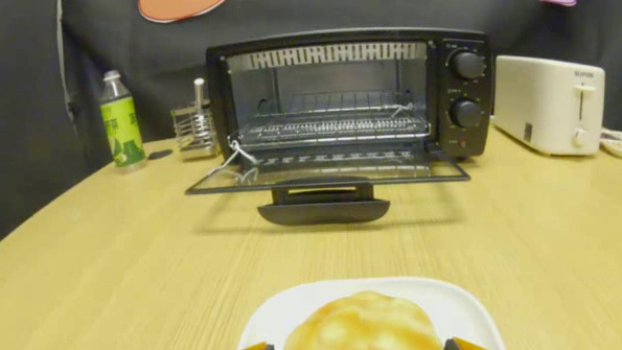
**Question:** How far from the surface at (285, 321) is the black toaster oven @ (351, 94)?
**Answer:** 49 centimeters

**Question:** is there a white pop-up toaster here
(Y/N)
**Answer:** Y

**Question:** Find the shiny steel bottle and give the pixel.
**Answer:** I don't see the shiny steel bottle anywhere in the frame.

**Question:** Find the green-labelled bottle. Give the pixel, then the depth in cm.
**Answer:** (121, 121), 53 centimeters

